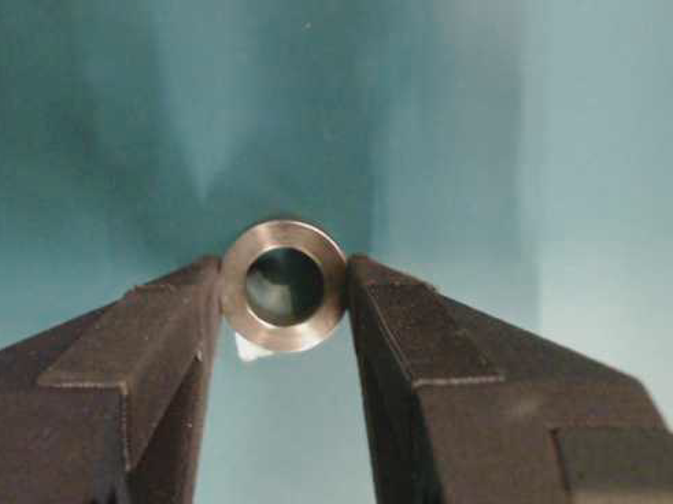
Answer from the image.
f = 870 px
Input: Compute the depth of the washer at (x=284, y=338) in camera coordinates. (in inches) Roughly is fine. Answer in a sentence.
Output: The camera sees the washer at (x=284, y=338) at a depth of 6 inches.
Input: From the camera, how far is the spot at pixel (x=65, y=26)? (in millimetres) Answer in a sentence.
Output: Measured from the camera, the spot at pixel (x=65, y=26) is 149 millimetres away.
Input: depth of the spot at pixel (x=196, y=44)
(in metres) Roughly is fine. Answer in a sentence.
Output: Measured from the camera, the spot at pixel (x=196, y=44) is 0.15 metres away.
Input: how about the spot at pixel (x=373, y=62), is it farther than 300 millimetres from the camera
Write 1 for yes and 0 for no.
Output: 0
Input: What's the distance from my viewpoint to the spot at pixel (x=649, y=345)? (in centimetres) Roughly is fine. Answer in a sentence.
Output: The spot at pixel (x=649, y=345) has a depth from the camera of 16 centimetres.
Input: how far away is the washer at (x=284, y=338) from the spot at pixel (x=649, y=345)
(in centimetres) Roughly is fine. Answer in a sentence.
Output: In the real scene, the spot at pixel (x=649, y=345) and the washer at (x=284, y=338) are separated by 7 centimetres, point to point.
